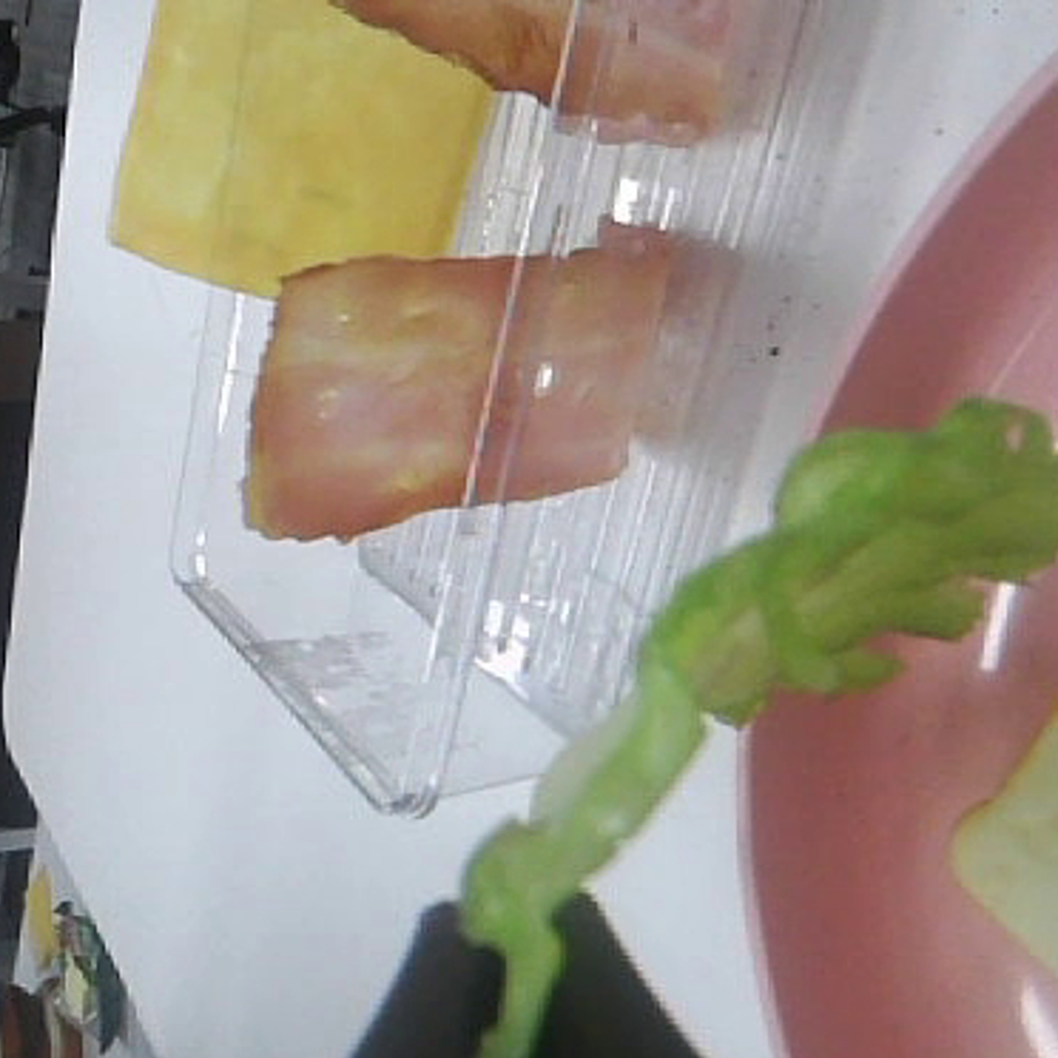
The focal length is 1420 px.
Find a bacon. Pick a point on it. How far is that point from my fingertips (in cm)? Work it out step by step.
Where the fingertips would meet: at (486, 999), depth: about 12.0 cm
Bacon: at (373, 385), depth: about 22.3 cm
Ahead = object depth - fingertip depth = 22.3 - 12.0 = 10.3 cm
Right of the fingertips: about -1.7 cm
Down from the fingertips: about -7.0 cm
Straight-line distance = sqrt(ahead^2 + right^2 + down^2) = sqrt(10.3^2 + (-1.7)^2 + (-7.0)^2) = 12.6 cm
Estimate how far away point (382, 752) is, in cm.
28.7
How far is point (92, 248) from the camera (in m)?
0.578
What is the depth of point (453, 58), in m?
0.212
